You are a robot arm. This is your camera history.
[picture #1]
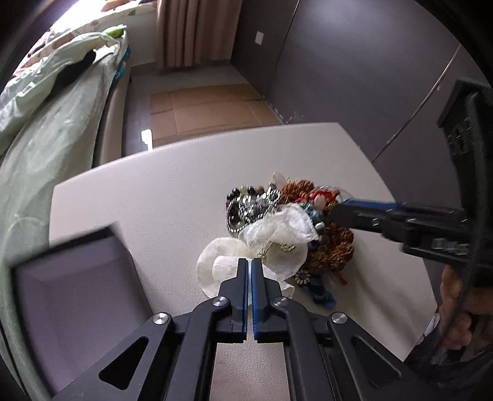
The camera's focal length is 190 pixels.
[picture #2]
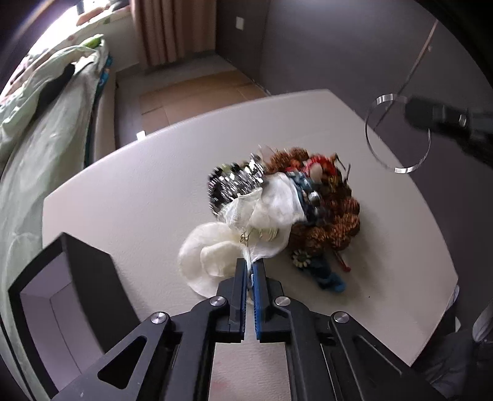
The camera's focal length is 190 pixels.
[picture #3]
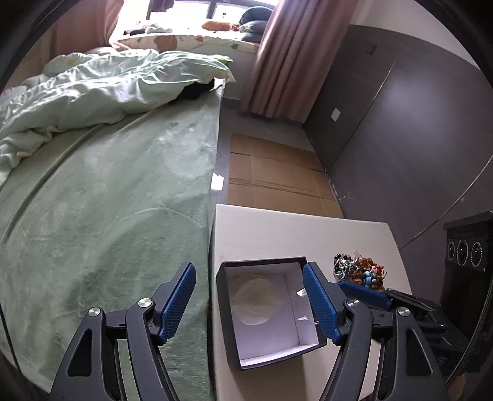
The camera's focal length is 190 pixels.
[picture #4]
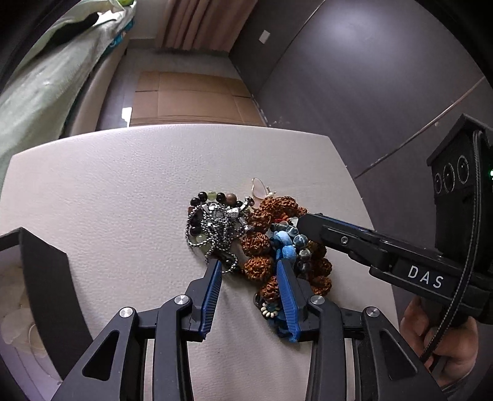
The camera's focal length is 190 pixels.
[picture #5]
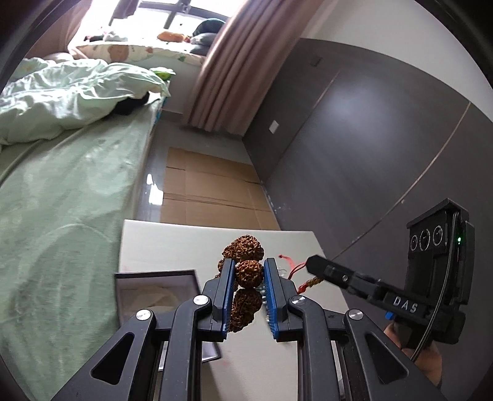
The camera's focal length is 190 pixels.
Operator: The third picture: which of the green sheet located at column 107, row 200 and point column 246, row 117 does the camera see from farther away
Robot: Of the green sheet located at column 107, row 200 and point column 246, row 117, the one with the larger depth is point column 246, row 117.
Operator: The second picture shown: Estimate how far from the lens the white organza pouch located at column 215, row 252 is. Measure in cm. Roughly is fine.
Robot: Judging by eye, the white organza pouch located at column 215, row 252 is 12 cm from the camera.
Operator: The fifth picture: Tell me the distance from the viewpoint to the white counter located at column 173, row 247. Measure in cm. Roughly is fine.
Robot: The white counter located at column 173, row 247 has a depth from the camera of 28 cm.
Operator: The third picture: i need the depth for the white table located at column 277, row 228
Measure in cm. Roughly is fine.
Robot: From the lens, the white table located at column 277, row 228 is about 31 cm away.
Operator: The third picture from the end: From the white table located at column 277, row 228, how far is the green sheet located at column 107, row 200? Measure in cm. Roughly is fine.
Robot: Taking depth into account, the white table located at column 277, row 228 and the green sheet located at column 107, row 200 are 28 cm apart.
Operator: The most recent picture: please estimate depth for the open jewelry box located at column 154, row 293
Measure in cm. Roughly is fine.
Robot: The range from the camera to the open jewelry box located at column 154, row 293 is 20 cm.
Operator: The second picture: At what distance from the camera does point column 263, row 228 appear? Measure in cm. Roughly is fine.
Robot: Point column 263, row 228 has a depth from the camera of 12 cm.
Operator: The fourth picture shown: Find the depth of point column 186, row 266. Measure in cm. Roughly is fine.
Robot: The z-distance from the camera to point column 186, row 266 is 12 cm.
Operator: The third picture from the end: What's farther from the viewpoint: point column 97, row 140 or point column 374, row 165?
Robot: Out of point column 97, row 140 and point column 374, row 165, the one further from the camera is point column 374, row 165.
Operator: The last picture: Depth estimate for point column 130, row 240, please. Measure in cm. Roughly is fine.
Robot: Point column 130, row 240 lies at roughly 25 cm from the camera.
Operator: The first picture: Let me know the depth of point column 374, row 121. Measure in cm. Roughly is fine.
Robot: Point column 374, row 121 has a depth from the camera of 47 cm.
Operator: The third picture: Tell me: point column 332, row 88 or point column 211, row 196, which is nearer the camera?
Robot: Between point column 332, row 88 and point column 211, row 196, the lens is nearest to point column 211, row 196.
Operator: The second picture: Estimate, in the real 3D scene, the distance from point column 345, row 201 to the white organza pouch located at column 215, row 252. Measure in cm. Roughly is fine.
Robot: From point column 345, row 201 to the white organza pouch located at column 215, row 252 it is 10 cm.
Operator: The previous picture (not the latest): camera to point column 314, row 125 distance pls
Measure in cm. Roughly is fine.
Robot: The camera's distance to point column 314, row 125 comes out to 66 cm.
